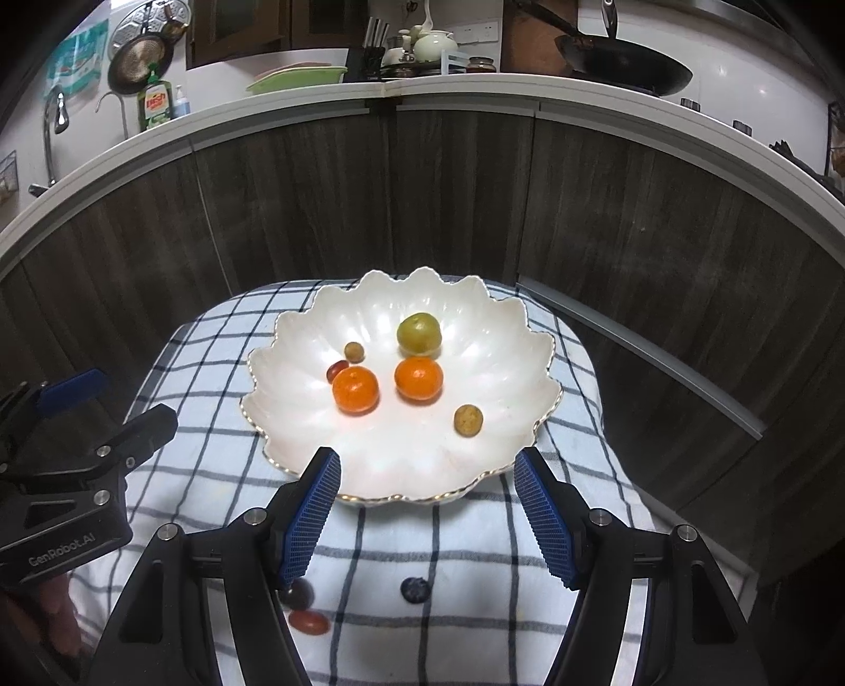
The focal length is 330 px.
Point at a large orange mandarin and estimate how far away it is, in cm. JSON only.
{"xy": [418, 377], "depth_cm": 29.6}
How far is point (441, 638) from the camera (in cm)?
16.6
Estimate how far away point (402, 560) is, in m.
0.21
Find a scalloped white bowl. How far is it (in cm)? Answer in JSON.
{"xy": [403, 451], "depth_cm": 27.7}
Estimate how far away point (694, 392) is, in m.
0.43
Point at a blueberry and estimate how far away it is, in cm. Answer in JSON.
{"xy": [415, 589], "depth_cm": 18.4}
